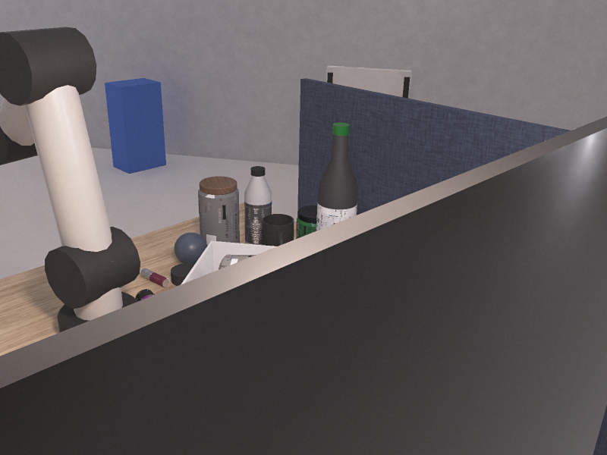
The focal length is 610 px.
(1) distance from the spot at pixel x=52, y=298 to the jar located at x=218, y=209?
Solution: 34.9 cm
(2) Work out how far the spot at pixel x=174, y=271 is from the camera's viewpoint.
Solution: 116.4 cm
(3) The jar located at x=218, y=209 closer than 90 cm to the lens?
Solution: no
(4) Is the battery located at x=155, y=277 less than 70 cm out from the lens?
Solution: no
(5) camera to the bottle located at x=256, y=205 distance pls
Solution: 126.2 cm
(6) Depth to the spot at pixel x=205, y=259, please.
Solution: 112.3 cm
(7) Camera-to-ball located at x=190, y=247 range?
Solution: 119.5 cm
